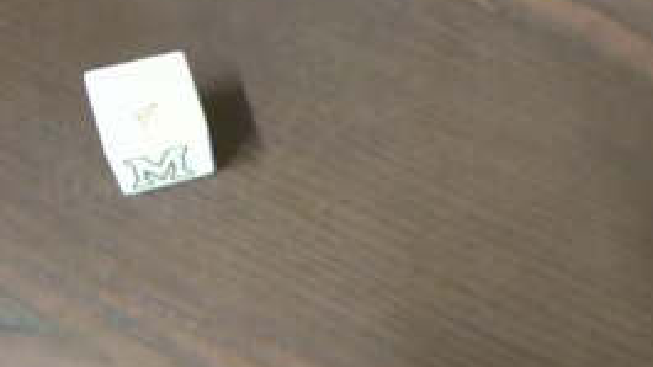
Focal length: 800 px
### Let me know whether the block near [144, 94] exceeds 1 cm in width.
yes

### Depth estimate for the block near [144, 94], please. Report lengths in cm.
23.9 cm

